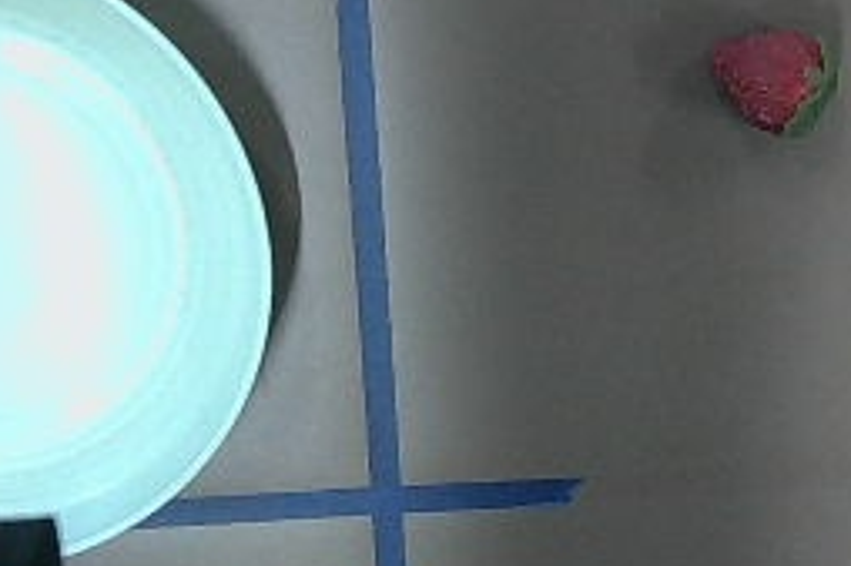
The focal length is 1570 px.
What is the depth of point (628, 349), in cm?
49.4
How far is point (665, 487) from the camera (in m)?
0.51
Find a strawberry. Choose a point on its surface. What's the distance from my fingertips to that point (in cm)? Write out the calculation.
Where the fingertips would meet: at (531, 557), depth: about 15.9 cm
Strawberry: at (775, 75), depth: about 44.5 cm
Forward = object depth - fingertip depth = 44.5 - 15.9 = 28.6 cm
Right of the fingertips: about 9.0 cm
Down from the fingertips: about -6.8 cm
Straight-line distance = sqrt(forward^2 + right^2 + down^2) = sqrt(28.6^2 + 9.0^2 + (-6.8)^2) = 30.7 cm
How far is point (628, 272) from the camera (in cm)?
48.8
